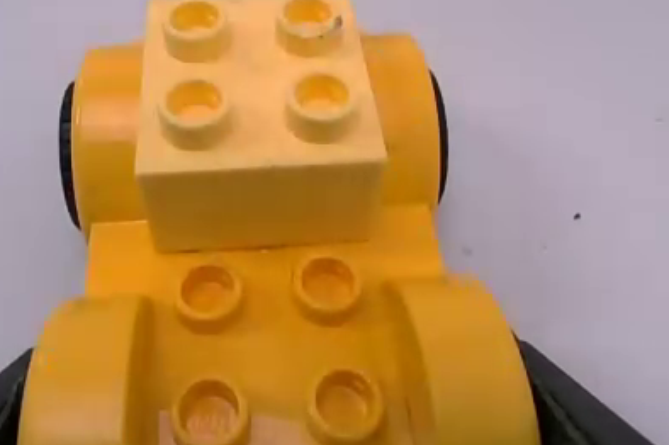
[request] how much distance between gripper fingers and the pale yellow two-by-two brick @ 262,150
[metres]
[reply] 0.036 metres in a straight line.
